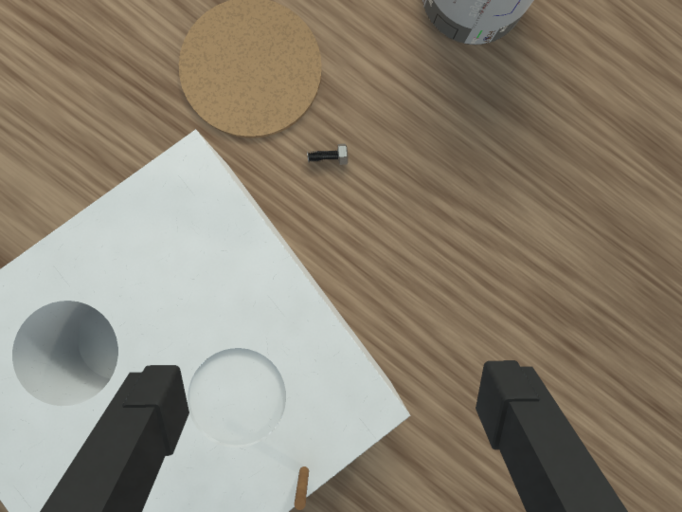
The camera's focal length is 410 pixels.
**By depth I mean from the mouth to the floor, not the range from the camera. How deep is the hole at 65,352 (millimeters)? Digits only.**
54

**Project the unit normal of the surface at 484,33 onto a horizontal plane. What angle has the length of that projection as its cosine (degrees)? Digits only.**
0

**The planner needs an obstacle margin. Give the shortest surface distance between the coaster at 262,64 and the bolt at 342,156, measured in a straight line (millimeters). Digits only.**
23

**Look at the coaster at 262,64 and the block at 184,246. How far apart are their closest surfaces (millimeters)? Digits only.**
21

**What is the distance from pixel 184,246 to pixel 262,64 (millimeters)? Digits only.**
149

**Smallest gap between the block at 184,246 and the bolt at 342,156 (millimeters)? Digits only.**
44

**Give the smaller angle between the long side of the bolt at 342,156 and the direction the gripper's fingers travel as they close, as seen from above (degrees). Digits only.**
5

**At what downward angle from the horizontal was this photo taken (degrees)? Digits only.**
87

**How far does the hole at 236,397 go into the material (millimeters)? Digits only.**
3

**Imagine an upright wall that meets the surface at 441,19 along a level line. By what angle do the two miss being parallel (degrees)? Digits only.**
0

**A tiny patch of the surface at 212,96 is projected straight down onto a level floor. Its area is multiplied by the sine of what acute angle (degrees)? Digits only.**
90

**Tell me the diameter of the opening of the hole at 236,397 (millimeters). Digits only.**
50

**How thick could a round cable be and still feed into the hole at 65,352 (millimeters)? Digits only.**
52

